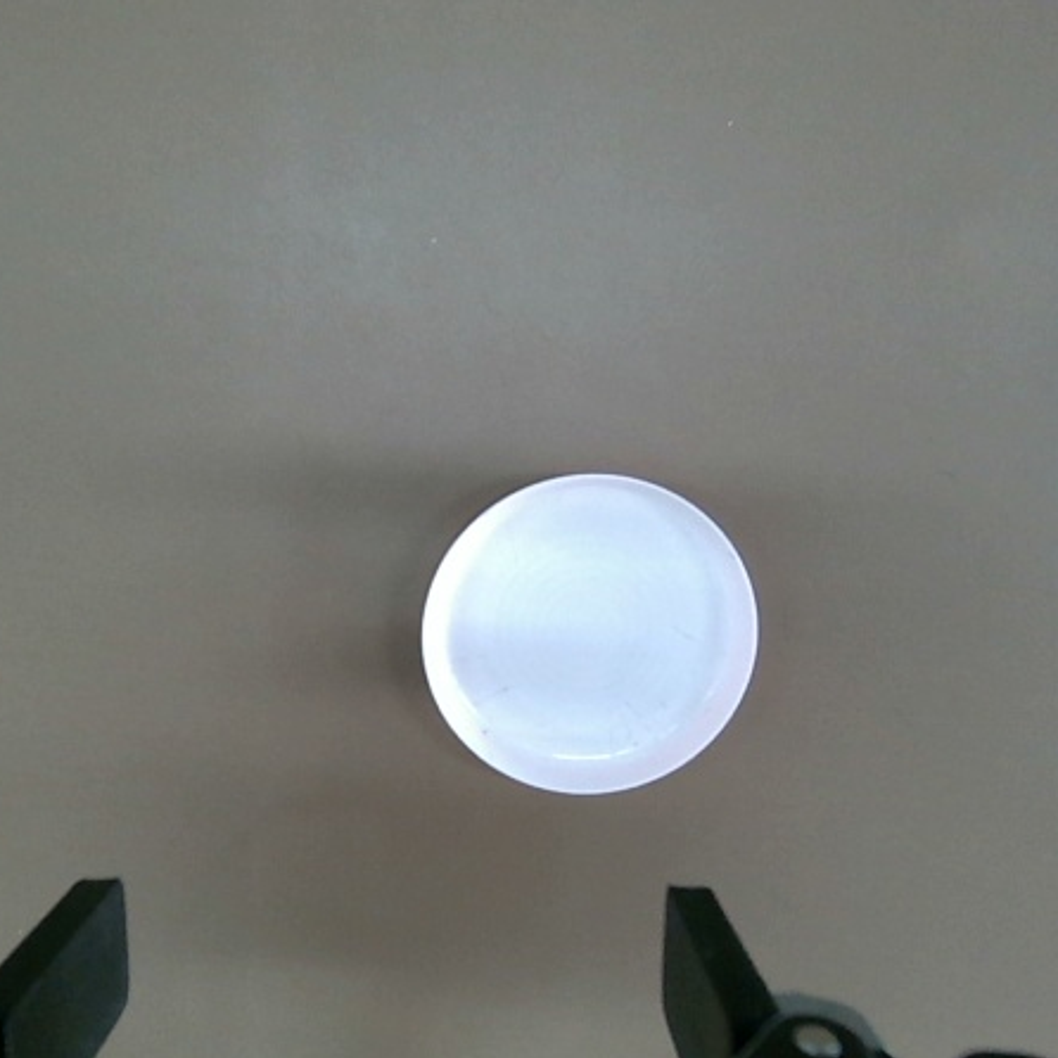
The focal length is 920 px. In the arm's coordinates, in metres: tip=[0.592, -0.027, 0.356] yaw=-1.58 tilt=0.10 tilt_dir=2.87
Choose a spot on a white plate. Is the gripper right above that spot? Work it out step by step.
White plate: at (591, 610)
Spot straight below the gripper: (453, 552)
Gap right in the image ≈ 0.078 m
Gap up in the image ≈ -0.037 m
Image right, in the arm's axes = (cos(yaw), sin(yaw)) = (cos(-1.58), sin(-1.58)) = (-0.009, -1.000)
Image up, in the arm's axes = (-sin(yaw), cos(yaw)) = (1.000, -0.009)
Move = gap right × image right + gap up × image up = 0.078 × (-0.009, -1.000) + (-0.037) × (1.000, -0.009) = (-0.038, -0.078) m
New position = tip + move = (0.592, -0.027) + (-0.038, -0.078) = (0.554, -0.105) m
Length of the move = √((-0.038)² + (-0.078)²) = 0.087 m
Lined up (within 0.02 m)? 0.087 ≥ 0.02, so no
